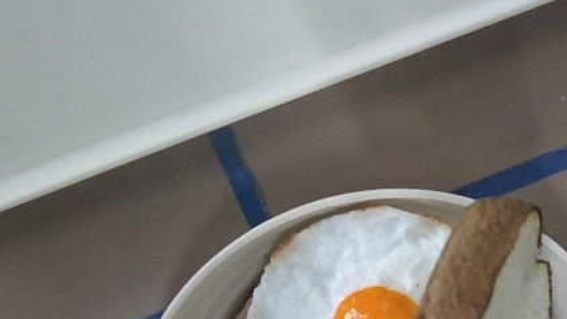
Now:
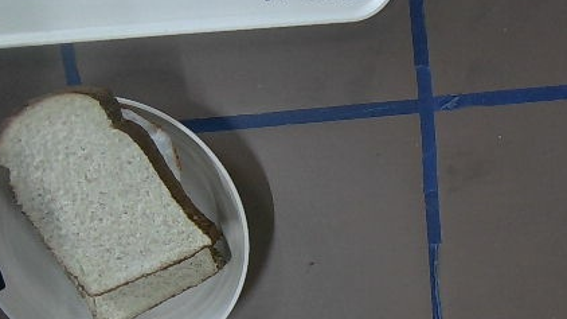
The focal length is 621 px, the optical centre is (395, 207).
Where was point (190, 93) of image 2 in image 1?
[449, 145]
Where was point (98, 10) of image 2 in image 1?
[265, 45]
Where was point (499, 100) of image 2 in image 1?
out of view
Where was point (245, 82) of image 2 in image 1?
[538, 99]
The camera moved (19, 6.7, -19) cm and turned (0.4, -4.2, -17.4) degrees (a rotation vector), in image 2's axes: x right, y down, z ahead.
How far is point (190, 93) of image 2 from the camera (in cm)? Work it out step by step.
Match in image 1: (449, 145)
Lens distortion: small
Corrected for the turn = (449, 145) rotated by (-0.4, 4.2, 17.4) degrees = (510, 175)
Disparity in x = 510 - 190 = 320 px
Pixels from centre = 510 - 395 = 115 px
Depth = (focal length · move right - pixels from centre · move ahead) / disparity = (621 · 19 - 115 · (-19)) / 320 = (11799 - (-2185)) / 320 = 13984 / 320 = 43.7 cm
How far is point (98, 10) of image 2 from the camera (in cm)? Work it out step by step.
Match in image 1: (265, 45)
Lens distortion: small
Corrected for the turn = (265, 45) rotated by (-0.4, 4.2, 17.4) degrees = (364, 27)
Disparity in x = 364 - 98 = 266 px
Pixels from centre = 364 - 395 = -31 px
Depth = (focal length · move right - pixels from centre · move ahead) / disparity = (621 · 19 - (-31) · (-19)) / 266 = (11799 - 589) / 266 = 11210 / 266 = 42.1 cm
